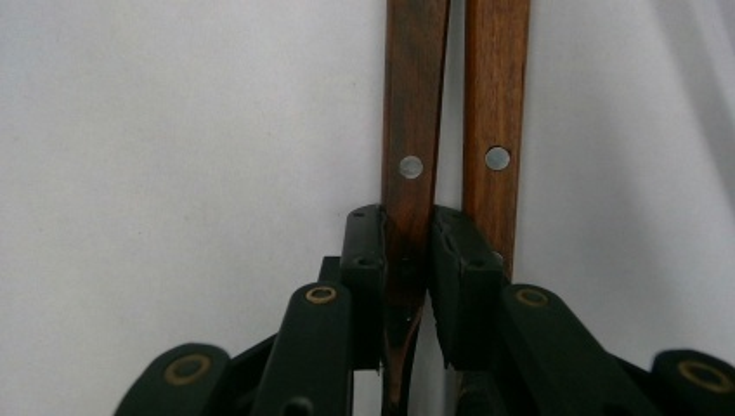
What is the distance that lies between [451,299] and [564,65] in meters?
0.07

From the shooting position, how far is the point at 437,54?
7.7cm

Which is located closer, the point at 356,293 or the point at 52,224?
the point at 356,293

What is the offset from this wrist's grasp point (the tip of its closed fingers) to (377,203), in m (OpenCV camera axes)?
(-0.006, -0.008, -0.021)

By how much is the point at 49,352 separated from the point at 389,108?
0.12 m

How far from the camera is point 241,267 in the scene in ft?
0.34

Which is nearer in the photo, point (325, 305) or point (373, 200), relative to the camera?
point (325, 305)

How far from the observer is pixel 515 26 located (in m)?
0.07

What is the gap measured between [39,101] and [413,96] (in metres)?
0.10

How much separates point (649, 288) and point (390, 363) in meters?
0.08

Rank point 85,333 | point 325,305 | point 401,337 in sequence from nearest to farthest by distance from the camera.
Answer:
point 325,305, point 401,337, point 85,333

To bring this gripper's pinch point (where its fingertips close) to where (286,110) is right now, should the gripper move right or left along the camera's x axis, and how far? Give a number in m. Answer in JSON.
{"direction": "left", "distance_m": 0.030}

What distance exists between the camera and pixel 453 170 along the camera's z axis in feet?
0.28

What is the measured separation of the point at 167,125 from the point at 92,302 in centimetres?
5.5

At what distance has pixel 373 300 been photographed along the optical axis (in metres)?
0.07

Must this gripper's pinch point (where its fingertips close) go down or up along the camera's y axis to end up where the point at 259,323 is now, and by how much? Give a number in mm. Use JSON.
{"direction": "down", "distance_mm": 26}

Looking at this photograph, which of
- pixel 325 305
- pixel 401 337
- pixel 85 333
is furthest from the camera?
pixel 85 333

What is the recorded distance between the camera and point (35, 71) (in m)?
0.10

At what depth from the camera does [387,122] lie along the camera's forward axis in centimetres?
8.0

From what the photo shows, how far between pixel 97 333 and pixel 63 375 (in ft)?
0.05

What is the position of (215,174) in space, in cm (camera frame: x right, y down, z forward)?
(-4.1, -0.9, 10.2)

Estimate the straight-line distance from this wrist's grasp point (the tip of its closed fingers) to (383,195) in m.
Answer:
0.03

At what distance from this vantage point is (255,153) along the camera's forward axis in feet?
0.33

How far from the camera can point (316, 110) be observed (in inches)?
3.96

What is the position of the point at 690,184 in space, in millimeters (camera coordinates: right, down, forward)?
(89, -6, 103)

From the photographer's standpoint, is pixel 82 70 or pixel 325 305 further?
pixel 82 70

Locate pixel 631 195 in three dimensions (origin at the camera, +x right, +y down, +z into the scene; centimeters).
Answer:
(7.3, -0.4, 10.3)
